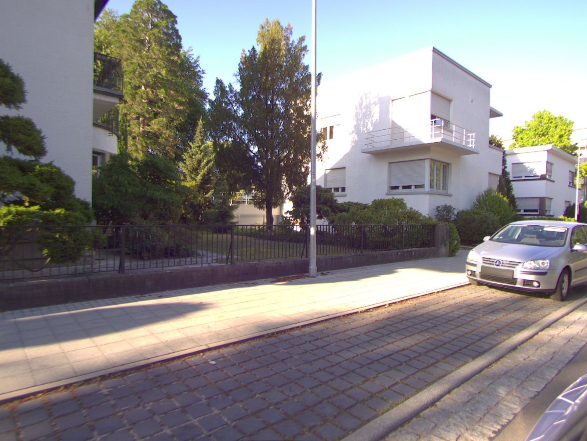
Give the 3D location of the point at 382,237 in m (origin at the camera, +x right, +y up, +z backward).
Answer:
(3.00, -0.56, -12.50)

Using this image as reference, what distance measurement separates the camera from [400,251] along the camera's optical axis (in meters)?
11.2

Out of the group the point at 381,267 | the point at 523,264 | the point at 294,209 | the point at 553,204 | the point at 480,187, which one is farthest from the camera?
the point at 553,204

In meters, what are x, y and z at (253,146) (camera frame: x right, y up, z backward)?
(-2.00, 3.54, -18.07)

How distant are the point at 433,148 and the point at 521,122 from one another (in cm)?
4009

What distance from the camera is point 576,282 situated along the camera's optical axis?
7.59 m

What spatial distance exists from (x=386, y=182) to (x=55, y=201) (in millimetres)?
17082

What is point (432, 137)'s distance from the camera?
1740 cm

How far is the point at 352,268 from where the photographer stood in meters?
9.37

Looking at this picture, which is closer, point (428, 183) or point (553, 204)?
point (428, 183)

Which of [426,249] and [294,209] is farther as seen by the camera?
[294,209]

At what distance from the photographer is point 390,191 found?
790 inches

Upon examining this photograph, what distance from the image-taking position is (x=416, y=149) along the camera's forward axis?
62.4 ft

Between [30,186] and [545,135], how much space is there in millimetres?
54520

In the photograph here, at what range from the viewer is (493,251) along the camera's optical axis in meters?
7.59

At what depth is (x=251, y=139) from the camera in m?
16.1

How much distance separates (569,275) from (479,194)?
15.5 metres

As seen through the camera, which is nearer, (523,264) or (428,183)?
(523,264)

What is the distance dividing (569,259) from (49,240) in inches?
367

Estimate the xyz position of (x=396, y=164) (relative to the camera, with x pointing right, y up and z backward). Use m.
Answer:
(5.54, 2.93, -20.03)

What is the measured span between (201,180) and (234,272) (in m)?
18.1

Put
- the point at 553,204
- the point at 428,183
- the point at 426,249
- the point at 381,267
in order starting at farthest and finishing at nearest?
1. the point at 553,204
2. the point at 428,183
3. the point at 426,249
4. the point at 381,267

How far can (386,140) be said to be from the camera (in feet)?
66.6
